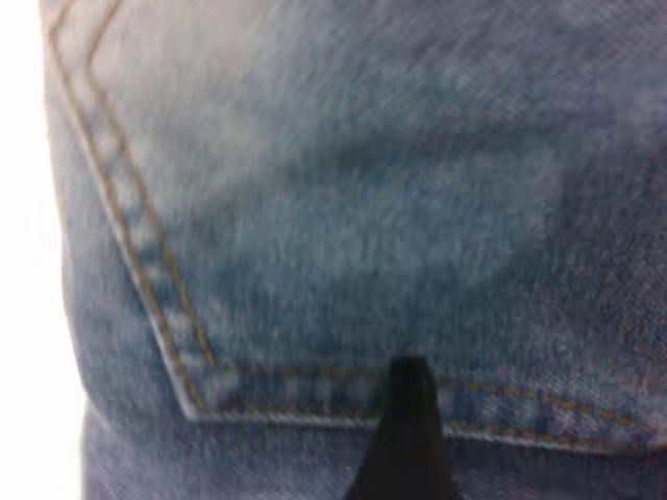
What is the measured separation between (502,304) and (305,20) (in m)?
0.07

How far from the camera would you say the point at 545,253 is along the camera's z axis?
123 millimetres

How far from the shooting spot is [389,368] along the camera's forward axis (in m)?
0.12

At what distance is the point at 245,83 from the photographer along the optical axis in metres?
0.13

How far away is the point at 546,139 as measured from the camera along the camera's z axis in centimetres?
12.0

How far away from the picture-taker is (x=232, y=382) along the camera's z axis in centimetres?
13.1

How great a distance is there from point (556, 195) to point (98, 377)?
101 millimetres

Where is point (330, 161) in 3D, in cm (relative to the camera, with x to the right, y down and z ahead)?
(-0.2, -1.9, 12.5)

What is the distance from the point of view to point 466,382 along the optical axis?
0.13 meters

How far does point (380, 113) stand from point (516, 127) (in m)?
0.03

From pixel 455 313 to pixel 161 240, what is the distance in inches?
2.45

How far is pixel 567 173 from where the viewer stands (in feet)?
0.40

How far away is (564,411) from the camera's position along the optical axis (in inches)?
4.95

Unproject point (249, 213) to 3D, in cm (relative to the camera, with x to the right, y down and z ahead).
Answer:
(-1.8, -0.9, 12.8)

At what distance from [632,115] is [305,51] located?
0.204ft

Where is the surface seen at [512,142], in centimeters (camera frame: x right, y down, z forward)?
(3.2, -2.2, 12.1)

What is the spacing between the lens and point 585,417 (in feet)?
0.41

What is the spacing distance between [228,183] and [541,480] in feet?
0.28
